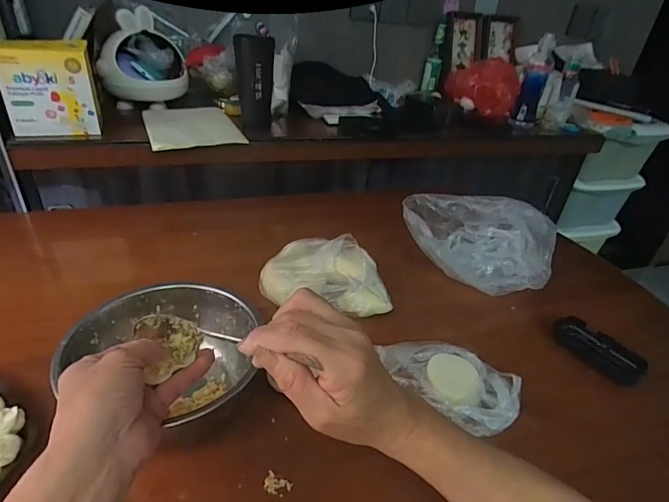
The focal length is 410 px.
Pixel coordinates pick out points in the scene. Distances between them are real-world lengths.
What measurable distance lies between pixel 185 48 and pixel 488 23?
937 mm

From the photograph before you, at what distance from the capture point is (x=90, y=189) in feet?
2.793

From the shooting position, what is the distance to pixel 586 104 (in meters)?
1.324

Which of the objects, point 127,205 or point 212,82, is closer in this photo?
point 127,205

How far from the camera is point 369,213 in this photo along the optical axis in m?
1.117

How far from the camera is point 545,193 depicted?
132.8 cm

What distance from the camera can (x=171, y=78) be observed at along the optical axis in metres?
1.020

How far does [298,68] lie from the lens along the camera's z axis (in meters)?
0.996

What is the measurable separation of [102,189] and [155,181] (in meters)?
0.104

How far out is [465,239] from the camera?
715 millimetres

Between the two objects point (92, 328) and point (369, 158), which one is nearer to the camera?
point (92, 328)

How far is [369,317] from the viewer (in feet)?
1.899

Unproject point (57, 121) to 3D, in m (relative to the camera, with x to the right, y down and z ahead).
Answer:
(-0.523, -0.244, 0.779)

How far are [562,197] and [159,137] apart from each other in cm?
120.0

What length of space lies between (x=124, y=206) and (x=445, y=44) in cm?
105.1

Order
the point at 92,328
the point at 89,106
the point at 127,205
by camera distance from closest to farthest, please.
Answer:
1. the point at 92,328
2. the point at 89,106
3. the point at 127,205

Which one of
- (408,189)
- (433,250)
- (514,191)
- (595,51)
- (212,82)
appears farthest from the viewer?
(595,51)

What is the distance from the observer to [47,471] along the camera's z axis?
0.229 m

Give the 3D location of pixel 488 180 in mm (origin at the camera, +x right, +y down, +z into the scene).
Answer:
(467, -213, 1256)

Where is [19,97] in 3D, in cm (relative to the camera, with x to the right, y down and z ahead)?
(-56.5, -27.5, 74.0)

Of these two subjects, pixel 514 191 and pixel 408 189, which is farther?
pixel 514 191

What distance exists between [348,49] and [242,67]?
0.461 metres

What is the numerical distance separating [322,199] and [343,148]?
0.146 meters
